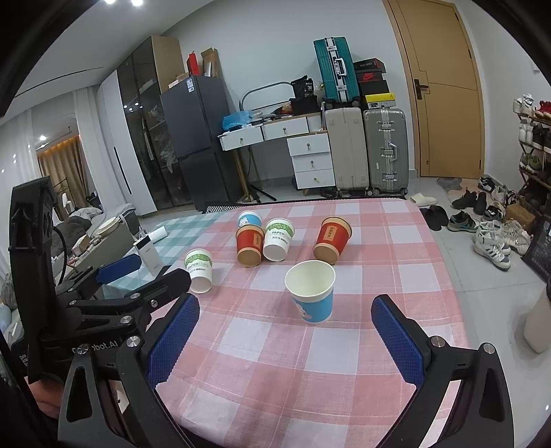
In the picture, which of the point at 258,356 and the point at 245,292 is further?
the point at 245,292

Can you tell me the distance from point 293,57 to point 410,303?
2.30 m

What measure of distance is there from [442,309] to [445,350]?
0.30m

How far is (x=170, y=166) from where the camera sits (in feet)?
7.16

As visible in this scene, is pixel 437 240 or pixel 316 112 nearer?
pixel 437 240

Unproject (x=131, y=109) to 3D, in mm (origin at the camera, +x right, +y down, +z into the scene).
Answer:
(-1987, -1677, 1816)

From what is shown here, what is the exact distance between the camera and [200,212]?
7.288ft

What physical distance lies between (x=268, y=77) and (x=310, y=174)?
3.840 feet

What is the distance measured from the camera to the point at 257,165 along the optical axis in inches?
92.47

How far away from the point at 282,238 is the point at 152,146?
256.2cm

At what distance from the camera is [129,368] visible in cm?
4.8

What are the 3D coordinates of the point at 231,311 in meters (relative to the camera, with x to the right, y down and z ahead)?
(-0.100, 0.139, 0.376)

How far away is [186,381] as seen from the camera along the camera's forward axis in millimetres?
254

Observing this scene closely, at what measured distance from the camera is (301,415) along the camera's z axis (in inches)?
7.71

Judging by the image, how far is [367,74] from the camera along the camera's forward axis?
1277 mm

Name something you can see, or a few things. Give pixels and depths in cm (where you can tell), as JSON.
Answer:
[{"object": "red cup", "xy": [332, 240], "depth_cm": 41.2}, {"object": "blue cup", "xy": [312, 293]}]

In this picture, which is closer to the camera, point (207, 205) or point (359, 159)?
point (359, 159)

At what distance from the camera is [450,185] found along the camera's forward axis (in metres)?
1.63
